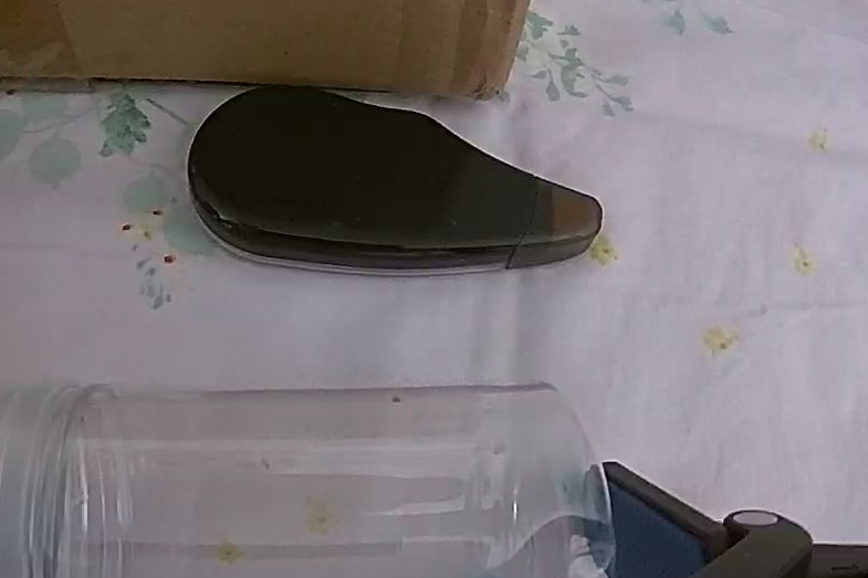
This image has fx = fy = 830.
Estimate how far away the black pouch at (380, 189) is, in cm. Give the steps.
Actual size ≈ 8.7 cm
Opposite edges: (187, 157), (601, 226)
Apparent size = √((601 - 187)² + (226 - 157)²) = 420 px
Depth = focal length · actual size / apparent size = 830 · 8.7 / 420 = 17.2 cm
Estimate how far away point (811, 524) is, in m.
0.144
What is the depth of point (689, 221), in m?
0.175
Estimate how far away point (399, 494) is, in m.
0.125
